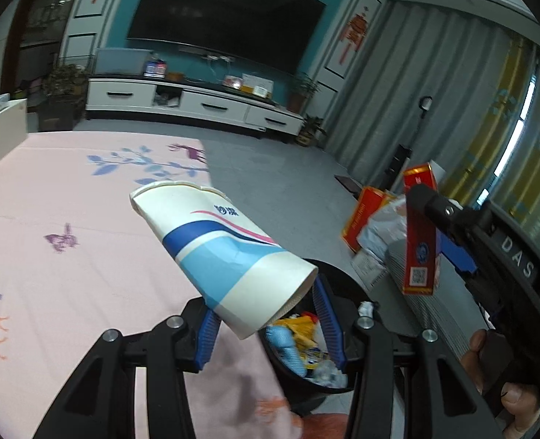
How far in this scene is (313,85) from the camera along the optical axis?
2.088 meters

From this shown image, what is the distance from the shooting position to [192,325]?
75mm

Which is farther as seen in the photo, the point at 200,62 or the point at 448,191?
the point at 200,62

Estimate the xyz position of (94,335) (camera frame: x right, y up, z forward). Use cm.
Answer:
(-17.9, -11.7, 15.4)

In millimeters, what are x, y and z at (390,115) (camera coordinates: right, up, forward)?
(1197, 1047, 1844)

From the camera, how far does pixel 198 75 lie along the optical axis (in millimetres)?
1665

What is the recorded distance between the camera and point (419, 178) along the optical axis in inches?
5.12

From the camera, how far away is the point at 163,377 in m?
0.047

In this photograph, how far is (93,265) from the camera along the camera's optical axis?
8.25 inches

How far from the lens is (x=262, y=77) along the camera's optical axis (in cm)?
190.4

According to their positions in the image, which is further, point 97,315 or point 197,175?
point 197,175

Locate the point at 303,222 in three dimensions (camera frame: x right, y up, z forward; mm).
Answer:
(184, -19, 1241)

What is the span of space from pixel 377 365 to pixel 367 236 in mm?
1050

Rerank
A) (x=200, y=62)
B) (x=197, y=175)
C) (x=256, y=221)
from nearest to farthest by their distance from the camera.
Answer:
(x=197, y=175), (x=256, y=221), (x=200, y=62)

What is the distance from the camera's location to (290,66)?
1869mm

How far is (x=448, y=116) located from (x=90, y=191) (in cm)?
221.3

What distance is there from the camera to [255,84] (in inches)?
75.32

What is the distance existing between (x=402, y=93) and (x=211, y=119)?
1.848 m

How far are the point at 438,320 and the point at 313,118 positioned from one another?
238.5cm

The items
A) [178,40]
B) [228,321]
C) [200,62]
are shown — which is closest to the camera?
[228,321]

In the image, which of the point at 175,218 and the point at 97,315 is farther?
the point at 97,315

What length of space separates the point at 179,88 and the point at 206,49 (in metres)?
0.469

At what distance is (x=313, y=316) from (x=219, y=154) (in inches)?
53.02
